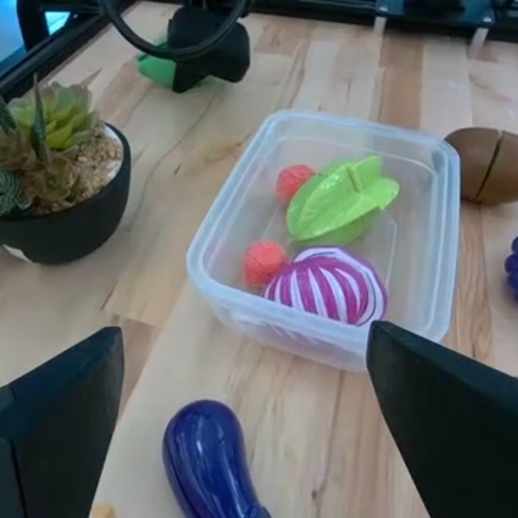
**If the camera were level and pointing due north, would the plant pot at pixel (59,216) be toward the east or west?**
west

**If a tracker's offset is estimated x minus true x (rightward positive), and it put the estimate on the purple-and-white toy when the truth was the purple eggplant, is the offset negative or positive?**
positive

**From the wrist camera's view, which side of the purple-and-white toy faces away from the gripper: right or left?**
right

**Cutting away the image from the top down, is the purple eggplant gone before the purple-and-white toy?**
no

